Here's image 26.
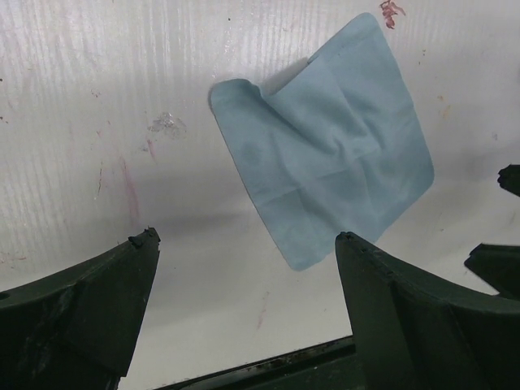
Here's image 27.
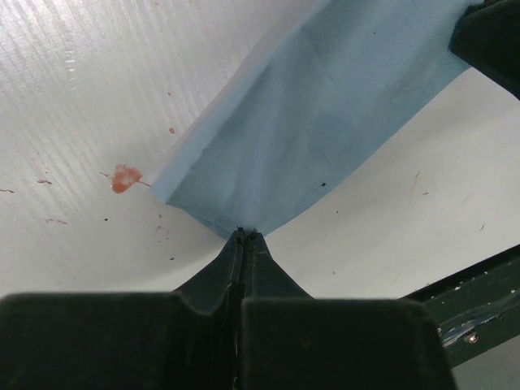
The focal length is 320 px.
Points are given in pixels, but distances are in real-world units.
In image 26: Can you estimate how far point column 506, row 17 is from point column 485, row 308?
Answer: About 243 mm.
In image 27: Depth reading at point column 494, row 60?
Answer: About 101 mm.
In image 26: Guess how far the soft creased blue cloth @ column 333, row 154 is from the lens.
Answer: About 197 mm.
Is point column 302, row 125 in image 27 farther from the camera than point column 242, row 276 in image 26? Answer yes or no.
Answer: No.
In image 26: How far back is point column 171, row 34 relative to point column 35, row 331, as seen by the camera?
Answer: About 77 mm.
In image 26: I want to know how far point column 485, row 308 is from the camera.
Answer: About 57 mm.
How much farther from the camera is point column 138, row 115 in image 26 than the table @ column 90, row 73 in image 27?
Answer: 46 mm.
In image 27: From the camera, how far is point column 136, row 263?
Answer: About 148 mm.
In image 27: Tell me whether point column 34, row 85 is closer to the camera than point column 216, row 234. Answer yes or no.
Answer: Yes.
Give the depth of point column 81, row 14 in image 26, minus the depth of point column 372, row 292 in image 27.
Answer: -81 mm.
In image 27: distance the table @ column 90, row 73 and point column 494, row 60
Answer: About 132 mm.
